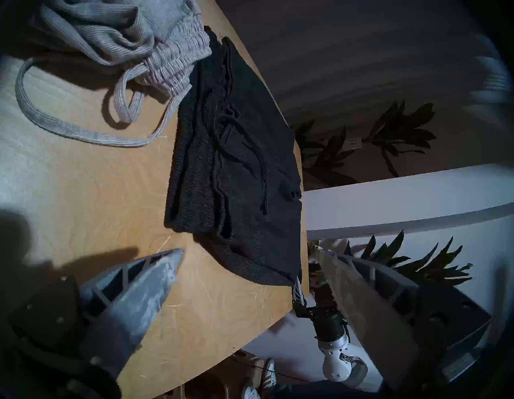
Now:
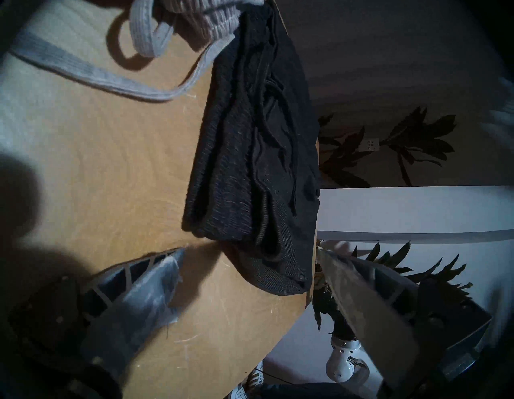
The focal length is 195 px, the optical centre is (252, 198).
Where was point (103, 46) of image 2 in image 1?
[101, 117]
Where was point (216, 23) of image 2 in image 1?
[172, 86]
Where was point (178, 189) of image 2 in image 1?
[159, 200]
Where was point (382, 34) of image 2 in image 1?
[349, 38]
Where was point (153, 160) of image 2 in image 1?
[140, 183]
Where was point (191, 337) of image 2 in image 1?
[178, 305]
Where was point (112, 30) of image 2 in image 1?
[103, 105]
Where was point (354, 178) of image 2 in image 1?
[342, 176]
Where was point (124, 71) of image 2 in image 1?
[116, 131]
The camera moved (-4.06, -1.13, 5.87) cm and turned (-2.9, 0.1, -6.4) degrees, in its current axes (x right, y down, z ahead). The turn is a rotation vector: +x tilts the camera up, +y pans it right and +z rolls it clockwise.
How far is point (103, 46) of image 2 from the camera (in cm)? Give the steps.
In image 1: (101, 117)
Lens distortion: too large to triangulate
Depth by eye ≈ 7.0 cm
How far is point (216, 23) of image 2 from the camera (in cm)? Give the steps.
In image 1: (172, 86)
Lens distortion: too large to triangulate
Depth by eye ≈ 10.8 cm
